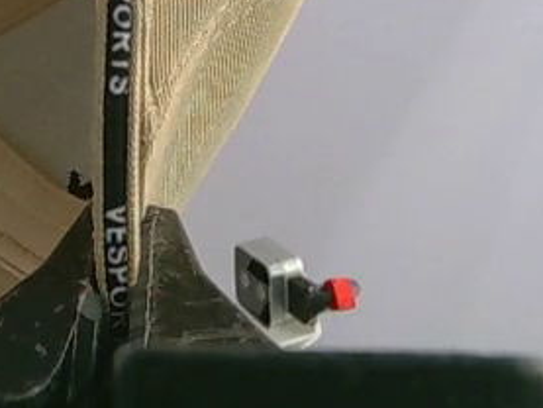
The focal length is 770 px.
sensor-to-point at (208, 14) distance: 132 mm
the point at (538, 191) distance from lens: 857 mm
more remote of the point at (75, 357) and the point at (298, 208): The point at (298, 208)
point-to-point distance the point at (298, 208)–the point at (208, 14): 726 mm
the point at (326, 2) z distance from camera: 819 mm
